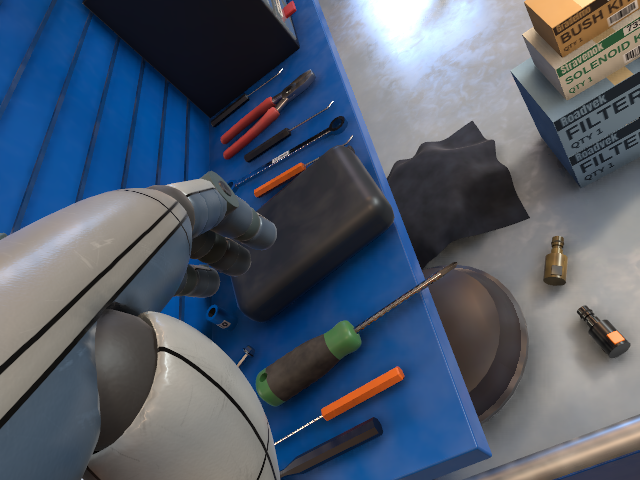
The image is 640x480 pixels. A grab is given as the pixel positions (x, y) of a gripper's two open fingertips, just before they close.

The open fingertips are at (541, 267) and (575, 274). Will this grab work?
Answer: Yes

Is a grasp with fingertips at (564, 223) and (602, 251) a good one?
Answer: No

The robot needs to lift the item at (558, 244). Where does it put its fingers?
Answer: [[541, 262], [577, 261]]

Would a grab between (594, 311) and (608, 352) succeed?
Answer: No

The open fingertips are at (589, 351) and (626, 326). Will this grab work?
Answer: Yes

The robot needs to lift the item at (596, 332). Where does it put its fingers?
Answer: [[583, 342], [617, 319]]

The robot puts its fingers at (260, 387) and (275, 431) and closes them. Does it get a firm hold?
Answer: No

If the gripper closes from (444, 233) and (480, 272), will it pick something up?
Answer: No

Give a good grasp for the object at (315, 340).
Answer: [[331, 324], [355, 370]]

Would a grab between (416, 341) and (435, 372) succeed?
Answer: No

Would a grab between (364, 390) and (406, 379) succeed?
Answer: No

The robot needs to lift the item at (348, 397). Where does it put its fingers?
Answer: [[359, 383], [368, 409]]

